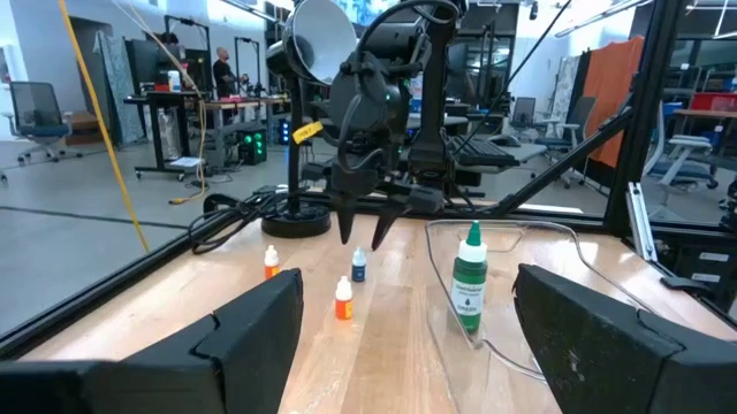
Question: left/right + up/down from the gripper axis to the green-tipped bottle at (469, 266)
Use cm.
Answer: right 9.0 centimeters; down 13.1 centimeters

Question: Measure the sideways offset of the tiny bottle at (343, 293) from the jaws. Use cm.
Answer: left 4.3 centimeters

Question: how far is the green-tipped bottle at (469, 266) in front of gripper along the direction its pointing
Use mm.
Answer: around 248 millimeters

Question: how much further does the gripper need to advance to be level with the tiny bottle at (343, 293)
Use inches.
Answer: around 10.8 inches

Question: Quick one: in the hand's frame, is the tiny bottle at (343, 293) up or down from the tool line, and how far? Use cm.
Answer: down 18.0 centimeters

